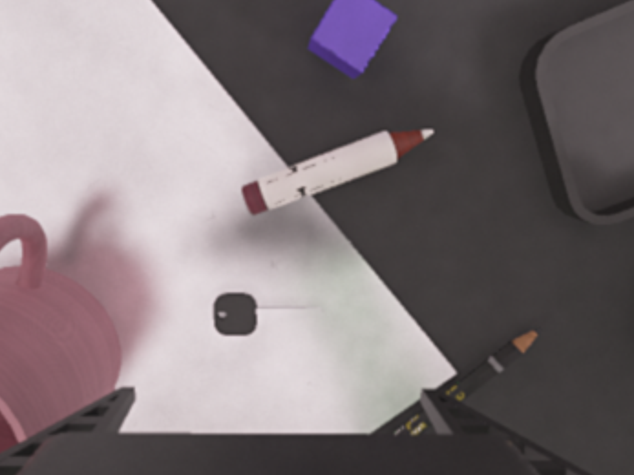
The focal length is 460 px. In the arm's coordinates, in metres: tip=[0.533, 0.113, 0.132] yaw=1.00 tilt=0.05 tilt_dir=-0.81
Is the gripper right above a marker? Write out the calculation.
Marker: at (329, 170)
Spot straight below the gripper: (279, 301)
Offset right in the image: about 0.021 m
Offset up in the image: about 0.063 m
Image right, in the arm's axes = (cos(yaw), sin(yaw)) = (cos(1.00), sin(1.00)) = (0.540, 0.841)
Image up, in the arm's axes = (-sin(yaw), cos(yaw)) = (-0.841, 0.540)
Move = offset right * image right + offset up * image up = 0.021 * (0.540, 0.841) + 0.063 * (-0.841, 0.540) = (-0.042, 0.052) m
New position = tip + move = (0.533, 0.113) + (-0.042, 0.052) = (0.491, 0.165) m
Length of the move = sqrt((-0.042)^2 + 0.052^2) = 0.067 m
Lined up (within 0.02 m)? 0.067 >= 0.02, so no
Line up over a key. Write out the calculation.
Key: at (249, 313)
Spot straight below the gripper: (279, 301)
Offset right in the image: about -0.015 m
Offset up in the image: about -0.005 m
Image right, in the arm's axes = (cos(yaw), sin(yaw)) = (cos(1.00), sin(1.00)) = (0.540, 0.841)
Image up, in the arm's axes = (-sin(yaw), cos(yaw)) = (-0.841, 0.540)
Move = offset right * image right + offset up * image up = -0.015 * (0.540, 0.841) + (-0.005) * (-0.841, 0.540) = (-0.004, -0.015) m
New position = tip + move = (0.533, 0.113) + (-0.004, -0.015) = (0.529, 0.098) m
Length of the move = sqrt((-0.004)^2 + (-0.015)^2) = 0.016 m
Lined up already (within 0.02 m)? 0.016 < 0.02, so yes
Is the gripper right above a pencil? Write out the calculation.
Pencil: at (475, 379)
Spot straight below the gripper: (279, 301)
Offset right in the image: about 0.094 m
Offset up in the image: about -0.038 m
Image right, in the arm's axes = (cos(yaw), sin(yaw)) = (cos(1.00), sin(1.00)) = (0.540, 0.841)
Image up, in the arm's axes = (-sin(yaw), cos(yaw)) = (-0.841, 0.540)
Move = offset right * image right + offset up * image up = 0.094 * (0.540, 0.841) + (-0.038) * (-0.841, 0.540) = (0.083, 0.059) m
New position = tip + move = (0.533, 0.113) + (0.083, 0.059) = (0.616, 0.172) m
Length of the move = sqrt(0.083^2 + 0.059^2) = 0.102 m
Lined up (within 0.02 m)? 0.102 >= 0.02, so no
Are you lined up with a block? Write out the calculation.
Block: at (351, 30)
Spot straight below the gripper: (279, 301)
Offset right in the image: about 0.028 m
Offset up in the image: about 0.118 m
Image right, in the arm's axes = (cos(yaw), sin(yaw)) = (cos(1.00), sin(1.00)) = (0.540, 0.841)
Image up, in the arm's axes = (-sin(yaw), cos(yaw)) = (-0.841, 0.540)
Move = offset right * image right + offset up * image up = 0.028 * (0.540, 0.841) + 0.118 * (-0.841, 0.540) = (-0.084, 0.087) m
New position = tip + move = (0.533, 0.113) + (-0.084, 0.087) = (0.449, 0.200) m
Length of the move = sqrt((-0.084)^2 + 0.087^2) = 0.121 m
Lined up (within 0.02 m)? 0.121 >= 0.02, so no
